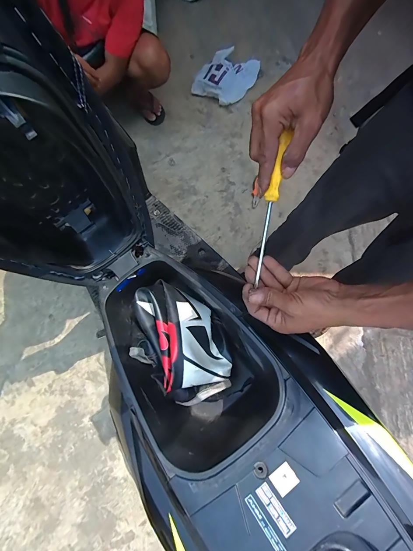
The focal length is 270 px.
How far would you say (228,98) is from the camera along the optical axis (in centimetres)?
132.4

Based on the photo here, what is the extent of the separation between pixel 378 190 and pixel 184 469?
0.63 metres

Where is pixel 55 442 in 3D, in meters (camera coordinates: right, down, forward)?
(-0.512, 0.565, 0.912)

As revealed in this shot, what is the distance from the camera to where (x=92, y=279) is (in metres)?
0.55

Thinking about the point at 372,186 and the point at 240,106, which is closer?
the point at 372,186

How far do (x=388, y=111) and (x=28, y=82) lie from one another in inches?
22.28

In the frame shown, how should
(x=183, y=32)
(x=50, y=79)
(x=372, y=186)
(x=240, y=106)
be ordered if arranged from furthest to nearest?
(x=183, y=32)
(x=240, y=106)
(x=372, y=186)
(x=50, y=79)

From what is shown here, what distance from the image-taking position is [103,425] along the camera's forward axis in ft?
3.06

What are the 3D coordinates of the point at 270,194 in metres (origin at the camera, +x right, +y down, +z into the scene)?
(0.082, -0.104, 0.345)

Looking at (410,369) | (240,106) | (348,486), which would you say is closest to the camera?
(348,486)

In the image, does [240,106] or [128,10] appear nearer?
[128,10]

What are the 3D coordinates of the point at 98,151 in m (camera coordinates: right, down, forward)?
(-0.145, -0.167, 0.361)

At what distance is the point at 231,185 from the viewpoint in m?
1.23

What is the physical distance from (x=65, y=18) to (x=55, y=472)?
143.7 cm

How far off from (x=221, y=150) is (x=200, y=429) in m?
1.19

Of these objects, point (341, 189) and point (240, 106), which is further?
point (240, 106)

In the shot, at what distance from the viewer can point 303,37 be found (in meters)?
1.66

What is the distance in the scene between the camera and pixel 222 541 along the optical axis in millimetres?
330

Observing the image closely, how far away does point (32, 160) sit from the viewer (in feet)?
1.07

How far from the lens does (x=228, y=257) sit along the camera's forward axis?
1127mm

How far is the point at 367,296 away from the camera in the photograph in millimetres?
333

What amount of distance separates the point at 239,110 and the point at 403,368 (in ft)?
4.43

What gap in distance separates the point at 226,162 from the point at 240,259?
1.596 ft
